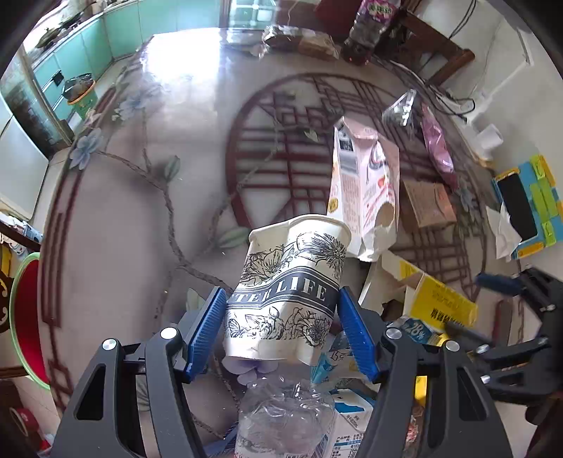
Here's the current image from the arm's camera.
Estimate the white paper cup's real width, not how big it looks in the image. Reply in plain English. My estimate is 5.5 centimetres.
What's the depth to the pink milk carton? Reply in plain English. Estimated at 18.4 centimetres.
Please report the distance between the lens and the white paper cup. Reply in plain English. 9.9 centimetres from the camera.
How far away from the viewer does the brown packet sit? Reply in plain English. Approximately 20.6 centimetres.
